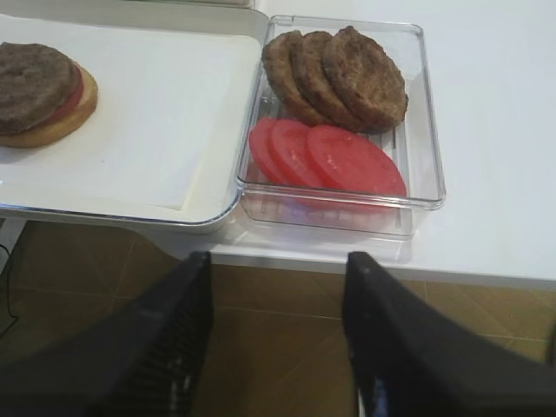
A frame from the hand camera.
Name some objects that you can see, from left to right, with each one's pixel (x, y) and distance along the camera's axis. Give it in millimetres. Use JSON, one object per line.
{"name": "brown burger patty", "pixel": [36, 80], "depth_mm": 333}
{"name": "red tomato slice", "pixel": [74, 100], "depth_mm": 342}
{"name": "white tray", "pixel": [161, 144], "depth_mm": 350}
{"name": "red tomato slice", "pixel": [260, 135], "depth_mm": 296}
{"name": "brown burger patty", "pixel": [276, 57], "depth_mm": 327}
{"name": "red tomato slice", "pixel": [287, 137], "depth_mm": 300}
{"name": "brown burger patty", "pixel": [309, 76], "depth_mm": 321}
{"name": "red tomato slice", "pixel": [344, 159], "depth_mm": 306}
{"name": "brown burger patty", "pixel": [357, 68], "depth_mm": 340}
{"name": "clear plastic container", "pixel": [413, 147], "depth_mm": 354}

